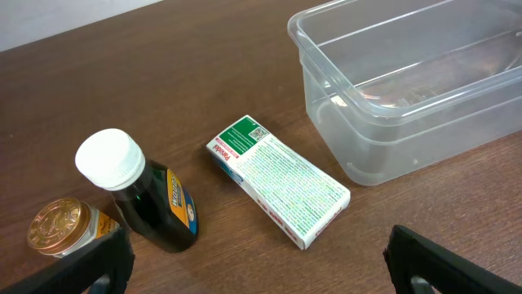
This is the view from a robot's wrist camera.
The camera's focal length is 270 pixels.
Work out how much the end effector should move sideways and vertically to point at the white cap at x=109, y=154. 7.9cm to the left; 0.8cm up
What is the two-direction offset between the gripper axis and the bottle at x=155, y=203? 6.6cm to the left; 3.1cm down
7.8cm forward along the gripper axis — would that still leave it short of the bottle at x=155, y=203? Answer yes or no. no
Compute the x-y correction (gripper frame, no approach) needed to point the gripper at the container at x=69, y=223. 13.4cm to the left; 5.6cm down
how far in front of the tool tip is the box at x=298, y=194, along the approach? 9.3cm
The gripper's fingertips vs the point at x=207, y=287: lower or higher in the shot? higher
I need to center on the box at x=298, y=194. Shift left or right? right
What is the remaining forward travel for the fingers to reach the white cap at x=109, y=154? 5.1cm
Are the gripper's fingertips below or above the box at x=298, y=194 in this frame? below
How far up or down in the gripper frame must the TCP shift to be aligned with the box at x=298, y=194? 4.7cm down
